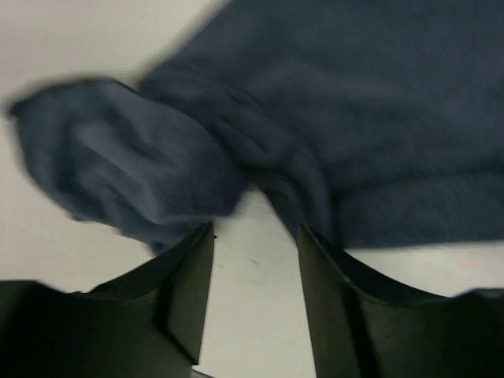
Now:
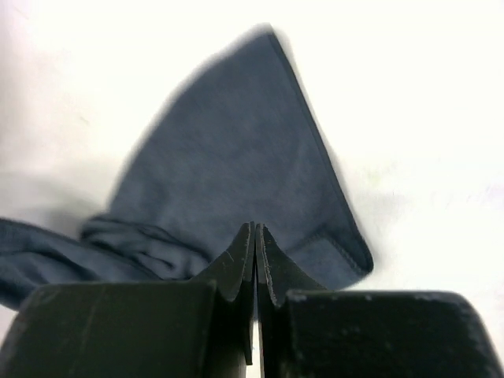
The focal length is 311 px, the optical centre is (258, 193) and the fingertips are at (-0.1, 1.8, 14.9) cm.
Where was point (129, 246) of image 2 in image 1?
[209, 108]
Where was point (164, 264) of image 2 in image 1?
[254, 142]
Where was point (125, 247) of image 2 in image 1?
[203, 109]
